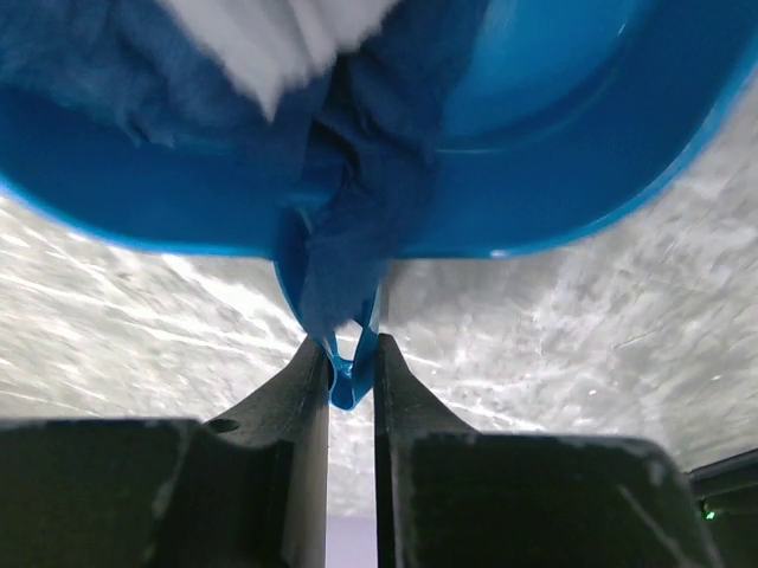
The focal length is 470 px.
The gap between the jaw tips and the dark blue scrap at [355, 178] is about 7.1 cm.
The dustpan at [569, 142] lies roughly 8.8 cm from the fingertips.
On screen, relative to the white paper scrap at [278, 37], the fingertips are lower.
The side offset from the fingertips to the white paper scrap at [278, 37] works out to 0.9 cm to the left.
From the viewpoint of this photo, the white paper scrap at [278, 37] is 6.9 cm away.
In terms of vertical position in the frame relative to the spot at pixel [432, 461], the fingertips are further up.
